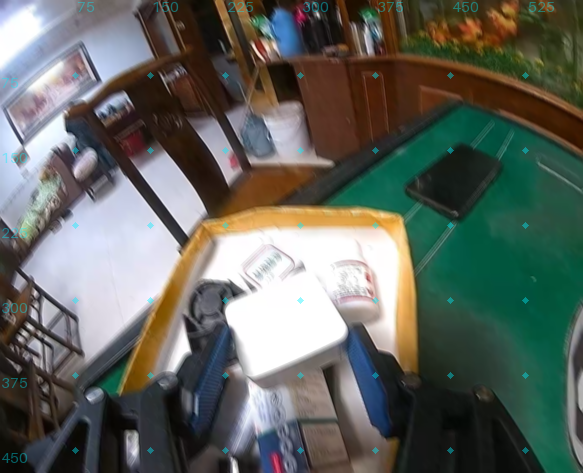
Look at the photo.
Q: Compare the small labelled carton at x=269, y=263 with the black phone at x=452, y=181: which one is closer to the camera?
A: small labelled carton
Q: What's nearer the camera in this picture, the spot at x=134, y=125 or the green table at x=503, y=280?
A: green table at x=503, y=280
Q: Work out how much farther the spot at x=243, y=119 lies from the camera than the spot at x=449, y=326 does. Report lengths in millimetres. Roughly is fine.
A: 1713
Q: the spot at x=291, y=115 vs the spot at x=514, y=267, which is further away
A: spot at x=291, y=115
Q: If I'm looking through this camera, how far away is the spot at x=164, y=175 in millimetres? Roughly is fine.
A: 2255
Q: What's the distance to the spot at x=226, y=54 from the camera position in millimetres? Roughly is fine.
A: 2993
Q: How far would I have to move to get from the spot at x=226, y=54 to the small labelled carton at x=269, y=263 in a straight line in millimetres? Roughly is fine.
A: 3969
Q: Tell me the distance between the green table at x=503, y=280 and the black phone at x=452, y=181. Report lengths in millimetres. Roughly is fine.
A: 132
